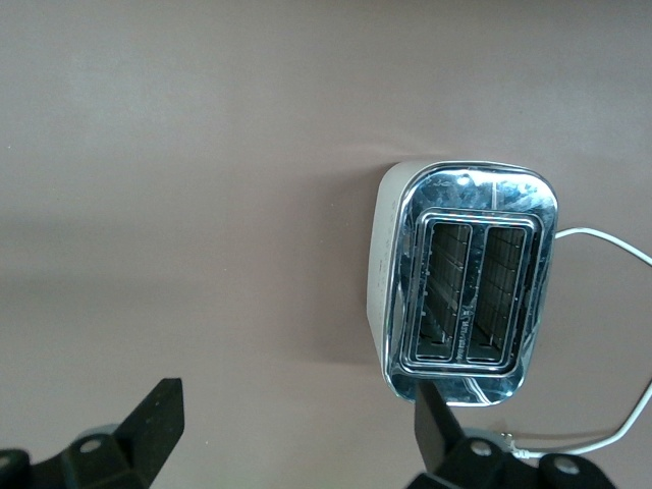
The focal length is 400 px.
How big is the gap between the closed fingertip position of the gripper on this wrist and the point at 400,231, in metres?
0.23

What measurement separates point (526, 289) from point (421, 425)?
28.3 centimetres

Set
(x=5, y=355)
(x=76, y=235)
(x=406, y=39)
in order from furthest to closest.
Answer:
(x=5, y=355) > (x=76, y=235) > (x=406, y=39)

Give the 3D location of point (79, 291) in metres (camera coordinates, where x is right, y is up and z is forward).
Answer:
(-0.355, -0.065, 0.558)

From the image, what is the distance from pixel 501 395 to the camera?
0.40 meters

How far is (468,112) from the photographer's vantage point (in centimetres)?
51.3

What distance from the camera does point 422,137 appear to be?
519 mm

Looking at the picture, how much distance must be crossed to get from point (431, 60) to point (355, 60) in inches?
3.84

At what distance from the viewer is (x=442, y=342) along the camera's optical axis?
0.41 metres

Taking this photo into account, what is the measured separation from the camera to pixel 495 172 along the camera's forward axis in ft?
1.16

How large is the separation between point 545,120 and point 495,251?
0.734 feet

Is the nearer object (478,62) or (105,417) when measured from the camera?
(478,62)

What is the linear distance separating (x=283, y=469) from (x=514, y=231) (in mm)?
515

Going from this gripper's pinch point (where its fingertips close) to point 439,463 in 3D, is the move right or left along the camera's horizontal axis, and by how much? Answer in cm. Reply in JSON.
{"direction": "right", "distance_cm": 4.4}

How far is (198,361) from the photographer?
0.59 metres

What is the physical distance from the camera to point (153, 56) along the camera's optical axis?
49.3 cm

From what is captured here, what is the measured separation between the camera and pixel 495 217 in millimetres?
359

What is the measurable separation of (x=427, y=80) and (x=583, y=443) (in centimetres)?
61.4

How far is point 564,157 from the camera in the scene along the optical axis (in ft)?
1.73

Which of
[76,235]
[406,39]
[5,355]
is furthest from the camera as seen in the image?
[5,355]

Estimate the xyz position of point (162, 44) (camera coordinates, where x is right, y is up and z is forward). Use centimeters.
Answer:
(-20.8, 25.3, 49.0)

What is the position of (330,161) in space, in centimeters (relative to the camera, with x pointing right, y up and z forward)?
(0.3, 11.3, 52.4)

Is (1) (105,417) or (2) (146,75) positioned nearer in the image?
(2) (146,75)

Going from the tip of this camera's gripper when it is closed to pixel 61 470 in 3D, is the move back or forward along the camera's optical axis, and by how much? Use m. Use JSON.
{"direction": "back", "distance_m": 0.066}

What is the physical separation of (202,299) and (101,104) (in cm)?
28.8

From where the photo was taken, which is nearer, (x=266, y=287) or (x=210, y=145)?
(x=210, y=145)

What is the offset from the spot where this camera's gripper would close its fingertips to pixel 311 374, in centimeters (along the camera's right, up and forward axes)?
(-1.5, -13.3, 43.0)
